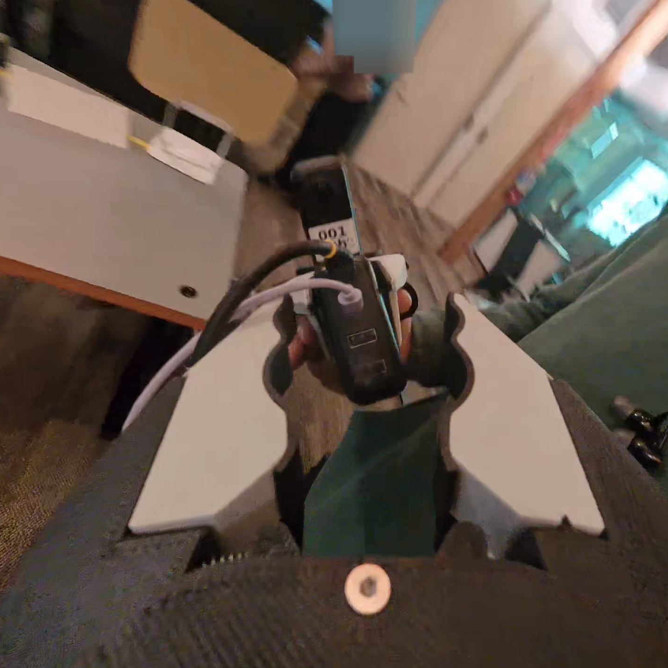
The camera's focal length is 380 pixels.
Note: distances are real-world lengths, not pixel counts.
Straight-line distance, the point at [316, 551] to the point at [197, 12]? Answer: The vector from the point at [316, 551] to the point at [197, 12] has a length of 1073 millimetres.
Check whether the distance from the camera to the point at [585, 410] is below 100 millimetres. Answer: Yes.
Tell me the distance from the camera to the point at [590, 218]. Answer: The estimated depth of the point at [590, 218] from the camera is 4492 millimetres.
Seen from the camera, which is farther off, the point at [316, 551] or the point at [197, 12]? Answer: Between the point at [316, 551] and the point at [197, 12], the greater distance from the camera belongs to the point at [197, 12].
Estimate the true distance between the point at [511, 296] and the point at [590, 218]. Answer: Straight-line distance, the point at [511, 296] to the point at [590, 218]: 3180 millimetres.
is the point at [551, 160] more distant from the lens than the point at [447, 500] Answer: Yes.
